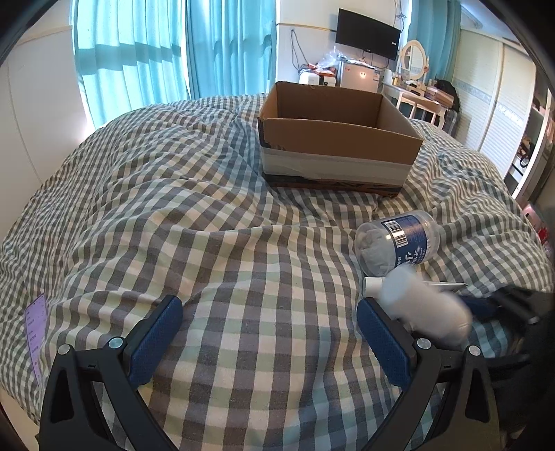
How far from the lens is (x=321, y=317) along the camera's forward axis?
13.0 centimetres

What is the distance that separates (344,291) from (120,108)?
1.29 m

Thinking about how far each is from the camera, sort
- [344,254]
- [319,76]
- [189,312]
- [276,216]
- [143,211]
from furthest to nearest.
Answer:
[319,76], [276,216], [344,254], [143,211], [189,312]

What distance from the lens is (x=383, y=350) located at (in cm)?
7.5

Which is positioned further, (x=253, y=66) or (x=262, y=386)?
(x=253, y=66)

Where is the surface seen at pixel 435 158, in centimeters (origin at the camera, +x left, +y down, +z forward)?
(-36.9, -17.7, 34.3)

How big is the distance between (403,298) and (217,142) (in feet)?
1.12

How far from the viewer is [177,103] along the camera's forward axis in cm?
55.5

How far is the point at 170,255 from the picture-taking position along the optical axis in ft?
0.41

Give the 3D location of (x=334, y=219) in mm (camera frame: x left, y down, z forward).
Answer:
(-81, -23, 257)

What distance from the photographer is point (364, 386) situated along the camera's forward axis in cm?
10.6

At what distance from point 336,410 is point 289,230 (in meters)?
0.14

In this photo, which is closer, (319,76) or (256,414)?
(256,414)

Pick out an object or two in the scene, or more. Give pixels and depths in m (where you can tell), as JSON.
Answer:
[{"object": "wall television", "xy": [367, 32]}, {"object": "purple-screened phone", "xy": [36, 326]}, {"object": "white bottle", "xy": [427, 305], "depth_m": 0.117}, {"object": "dressing table", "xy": [416, 93]}, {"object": "open cardboard box", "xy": [333, 138], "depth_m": 0.228}]

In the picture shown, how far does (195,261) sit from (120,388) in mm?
101

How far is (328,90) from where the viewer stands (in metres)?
0.32

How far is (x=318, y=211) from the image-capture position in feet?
0.85

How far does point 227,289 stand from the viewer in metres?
0.12
